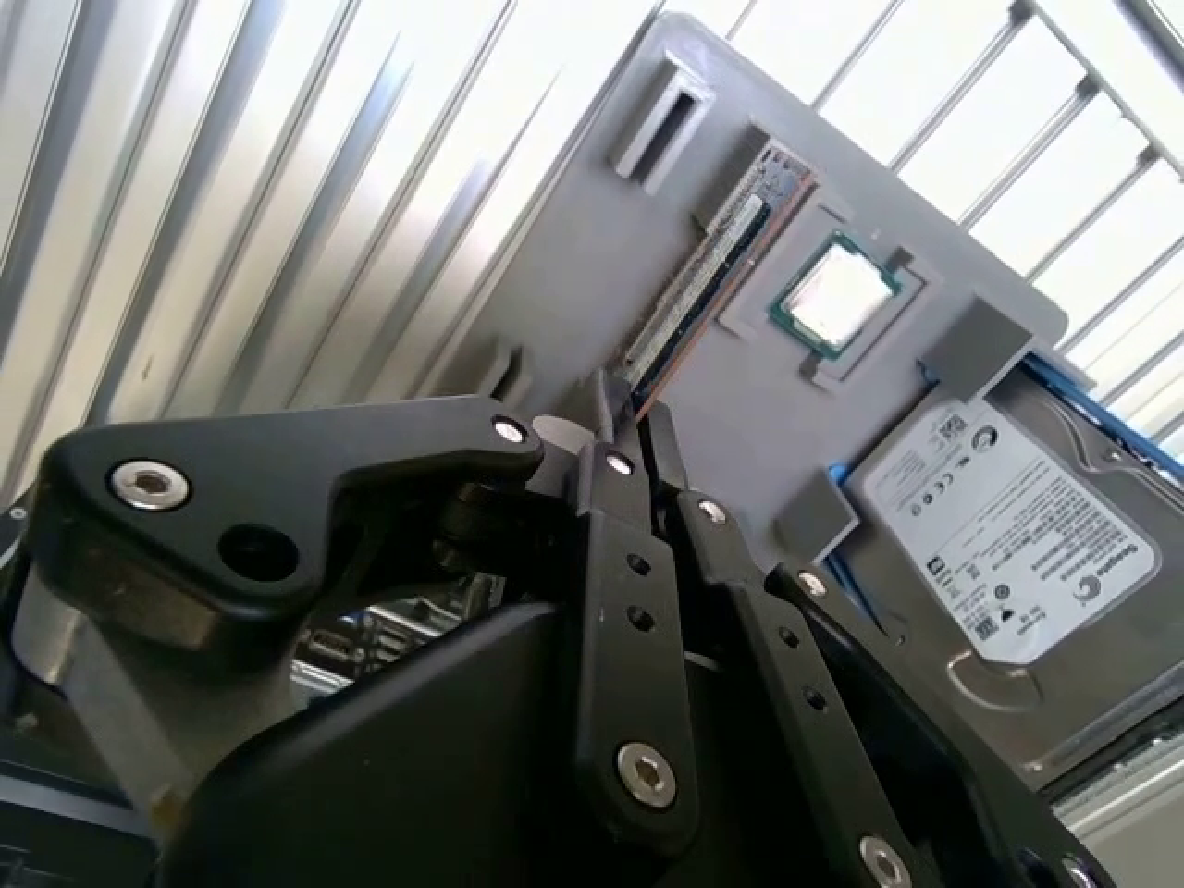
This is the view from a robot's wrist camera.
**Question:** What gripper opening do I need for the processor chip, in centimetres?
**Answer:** 3.6

